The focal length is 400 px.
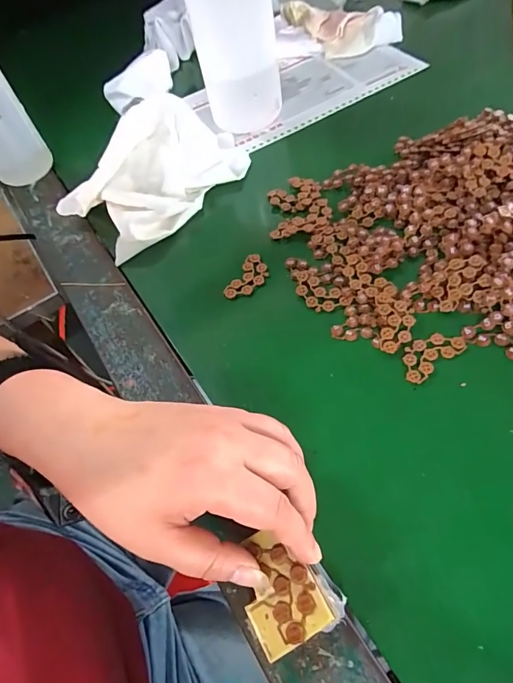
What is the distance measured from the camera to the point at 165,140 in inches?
16.30

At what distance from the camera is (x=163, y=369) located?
298 millimetres

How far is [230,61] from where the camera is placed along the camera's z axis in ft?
1.36

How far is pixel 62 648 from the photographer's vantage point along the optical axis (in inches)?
8.95

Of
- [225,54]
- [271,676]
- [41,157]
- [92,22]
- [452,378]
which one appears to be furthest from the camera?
[92,22]

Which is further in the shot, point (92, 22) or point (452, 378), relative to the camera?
point (92, 22)

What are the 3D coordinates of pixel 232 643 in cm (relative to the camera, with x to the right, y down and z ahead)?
(-2.2, 28.4, 34.6)

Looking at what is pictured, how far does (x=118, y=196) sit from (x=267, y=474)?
308mm

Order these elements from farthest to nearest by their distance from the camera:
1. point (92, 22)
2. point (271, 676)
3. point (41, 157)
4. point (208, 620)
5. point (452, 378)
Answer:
point (92, 22) → point (41, 157) → point (208, 620) → point (452, 378) → point (271, 676)

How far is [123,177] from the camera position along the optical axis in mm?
398

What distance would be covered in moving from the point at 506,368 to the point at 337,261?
5.73 inches

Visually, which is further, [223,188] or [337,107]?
[337,107]

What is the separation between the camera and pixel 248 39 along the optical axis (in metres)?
0.40

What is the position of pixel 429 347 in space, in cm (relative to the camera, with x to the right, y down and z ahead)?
(11.9, 0.7, 27.4)

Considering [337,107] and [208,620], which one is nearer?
[208,620]

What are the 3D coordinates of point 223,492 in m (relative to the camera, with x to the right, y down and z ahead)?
(-0.014, 0.067, 0.170)

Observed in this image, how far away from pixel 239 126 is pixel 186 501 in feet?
1.41

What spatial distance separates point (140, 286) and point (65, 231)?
0.328ft

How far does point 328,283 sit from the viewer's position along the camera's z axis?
1.057 ft

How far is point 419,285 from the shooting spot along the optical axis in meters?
0.30

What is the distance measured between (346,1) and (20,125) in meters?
0.44

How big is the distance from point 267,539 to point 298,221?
26.2cm

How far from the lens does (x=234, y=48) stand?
404 millimetres
